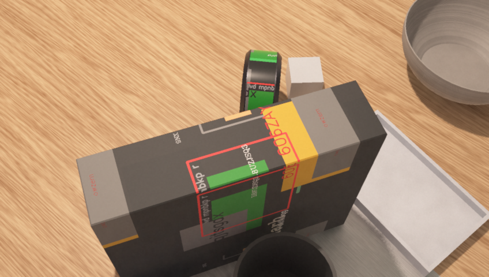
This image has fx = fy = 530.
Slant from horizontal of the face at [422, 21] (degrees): 56
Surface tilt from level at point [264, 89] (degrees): 31
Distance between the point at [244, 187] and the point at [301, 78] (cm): 22.4
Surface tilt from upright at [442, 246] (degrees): 90
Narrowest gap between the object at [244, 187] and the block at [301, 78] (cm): 9.6
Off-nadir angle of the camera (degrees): 32
